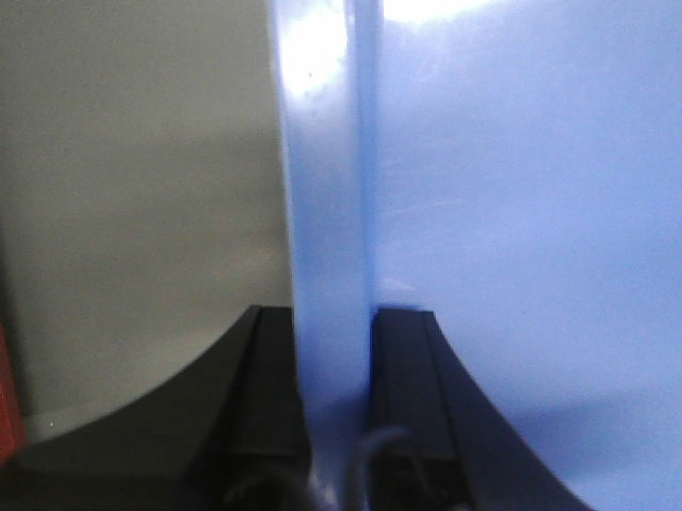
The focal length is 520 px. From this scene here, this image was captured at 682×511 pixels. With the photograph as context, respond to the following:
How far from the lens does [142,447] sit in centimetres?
6.3

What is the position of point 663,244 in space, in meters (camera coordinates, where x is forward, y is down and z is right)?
(0.131, 0.003, 0.083)

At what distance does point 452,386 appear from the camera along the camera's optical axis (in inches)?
3.39

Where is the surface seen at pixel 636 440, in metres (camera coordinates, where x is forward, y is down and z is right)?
(0.144, 0.057, 0.084)

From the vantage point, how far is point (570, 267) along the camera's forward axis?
12.9 centimetres

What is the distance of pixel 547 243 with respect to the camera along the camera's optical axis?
4.99 inches

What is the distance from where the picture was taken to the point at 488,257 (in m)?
0.128

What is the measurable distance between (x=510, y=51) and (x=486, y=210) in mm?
36

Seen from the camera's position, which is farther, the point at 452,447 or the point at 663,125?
the point at 663,125

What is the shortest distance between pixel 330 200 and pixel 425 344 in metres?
0.034

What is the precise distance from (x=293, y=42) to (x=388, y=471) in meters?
0.064

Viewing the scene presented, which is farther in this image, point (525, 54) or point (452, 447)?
point (525, 54)

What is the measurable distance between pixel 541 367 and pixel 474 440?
7.1 centimetres

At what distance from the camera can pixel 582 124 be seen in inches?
4.75

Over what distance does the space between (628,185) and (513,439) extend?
79mm

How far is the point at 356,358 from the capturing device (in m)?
0.094

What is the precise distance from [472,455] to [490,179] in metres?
0.071

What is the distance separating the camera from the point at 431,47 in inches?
4.55

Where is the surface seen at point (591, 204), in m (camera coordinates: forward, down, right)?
(0.125, -0.006, 0.062)

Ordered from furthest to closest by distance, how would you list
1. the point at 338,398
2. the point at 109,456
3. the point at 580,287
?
1. the point at 580,287
2. the point at 338,398
3. the point at 109,456

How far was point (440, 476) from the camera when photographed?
0.070 meters

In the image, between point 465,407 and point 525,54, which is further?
point 525,54

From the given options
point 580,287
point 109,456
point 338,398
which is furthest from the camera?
point 580,287
